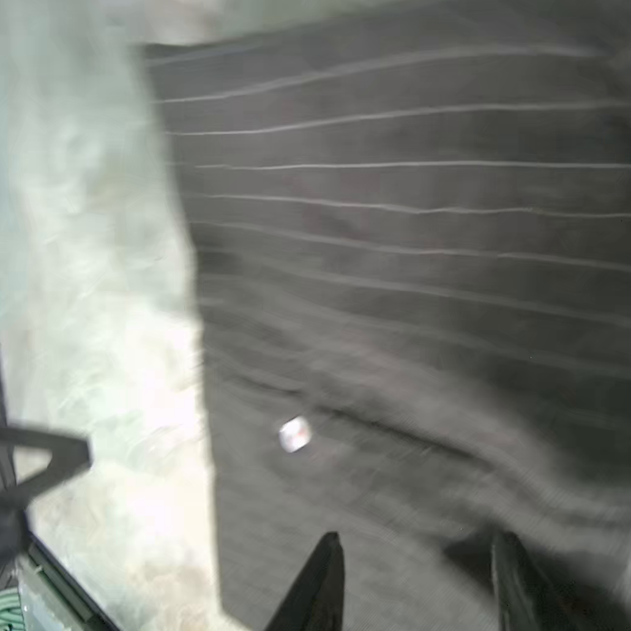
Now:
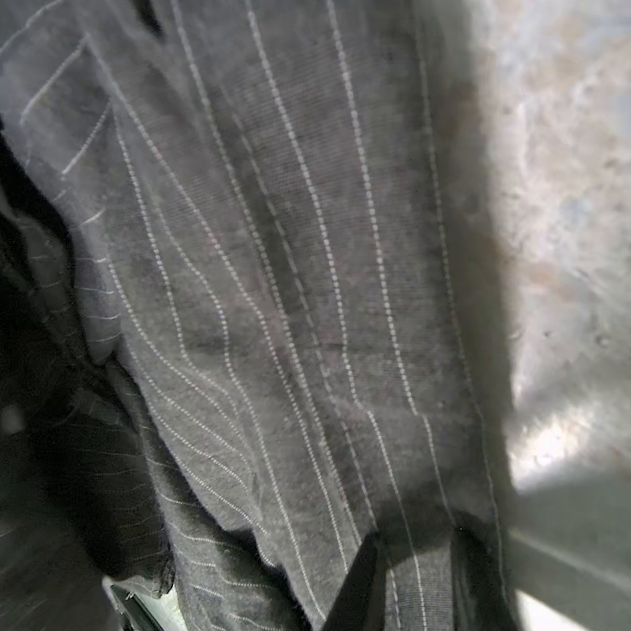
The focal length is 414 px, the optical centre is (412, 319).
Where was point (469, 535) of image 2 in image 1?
moved
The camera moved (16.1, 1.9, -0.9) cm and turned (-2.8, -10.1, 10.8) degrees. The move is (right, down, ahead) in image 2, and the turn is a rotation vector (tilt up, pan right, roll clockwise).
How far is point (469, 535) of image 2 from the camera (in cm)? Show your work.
In image 1: it moved, so can't triangulate
Depth: about 8.9 cm
